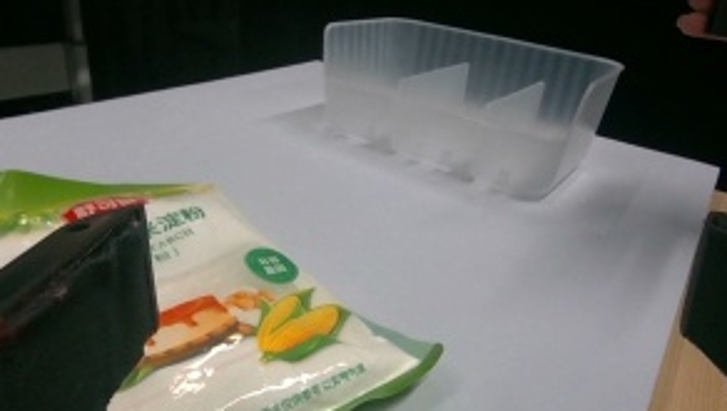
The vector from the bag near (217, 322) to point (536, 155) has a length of 0.27 m.
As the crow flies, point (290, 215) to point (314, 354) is 0.16 m.
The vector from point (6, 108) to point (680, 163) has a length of 2.26 m.
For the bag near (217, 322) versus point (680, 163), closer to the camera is the bag near (217, 322).
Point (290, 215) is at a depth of 0.35 m.
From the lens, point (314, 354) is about 0.21 m away.
